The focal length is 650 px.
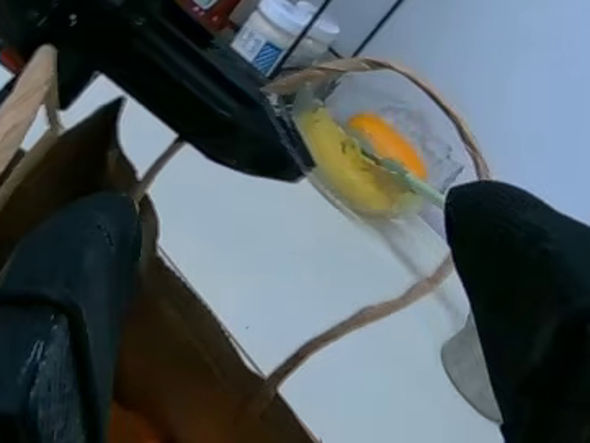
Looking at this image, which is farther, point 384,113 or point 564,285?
point 384,113

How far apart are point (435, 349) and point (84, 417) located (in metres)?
0.509

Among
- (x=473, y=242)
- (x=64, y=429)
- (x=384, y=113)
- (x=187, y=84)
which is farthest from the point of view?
(x=384, y=113)

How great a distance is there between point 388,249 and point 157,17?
18.68 inches

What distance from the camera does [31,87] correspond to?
0.135 metres

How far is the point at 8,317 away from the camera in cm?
6.5

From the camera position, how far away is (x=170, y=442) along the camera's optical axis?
246mm

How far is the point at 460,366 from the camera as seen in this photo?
1.741ft

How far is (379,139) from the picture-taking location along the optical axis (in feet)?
2.224

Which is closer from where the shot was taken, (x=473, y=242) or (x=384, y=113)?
(x=473, y=242)

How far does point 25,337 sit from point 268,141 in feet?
0.430

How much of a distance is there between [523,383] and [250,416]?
15.3 centimetres

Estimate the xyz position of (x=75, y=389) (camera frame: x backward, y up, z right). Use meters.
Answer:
(-0.070, -0.018, -0.024)

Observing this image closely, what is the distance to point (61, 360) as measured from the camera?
0.215 ft

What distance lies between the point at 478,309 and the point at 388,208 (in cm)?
53.8

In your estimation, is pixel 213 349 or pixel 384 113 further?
pixel 384 113

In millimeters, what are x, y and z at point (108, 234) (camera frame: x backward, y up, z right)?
(-85, -2, -25)

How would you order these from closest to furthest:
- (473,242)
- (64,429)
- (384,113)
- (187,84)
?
(64,429)
(473,242)
(187,84)
(384,113)

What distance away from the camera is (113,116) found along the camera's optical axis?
18.2 centimetres

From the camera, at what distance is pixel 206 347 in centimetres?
22.1

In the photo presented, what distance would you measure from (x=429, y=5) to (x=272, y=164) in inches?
22.81

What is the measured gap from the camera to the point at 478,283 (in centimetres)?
9.7

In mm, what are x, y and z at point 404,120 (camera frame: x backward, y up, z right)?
(-741, 116, 123)
